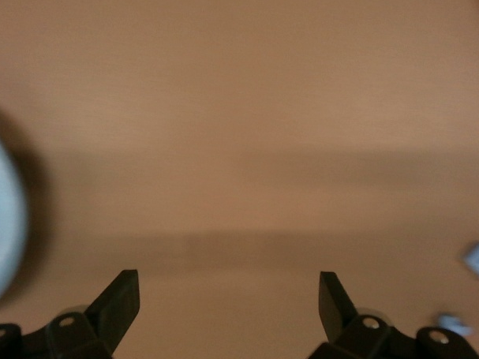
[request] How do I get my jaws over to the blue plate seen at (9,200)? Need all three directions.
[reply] 16.7cm to the left, then 3.6cm up, then 6.5cm forward
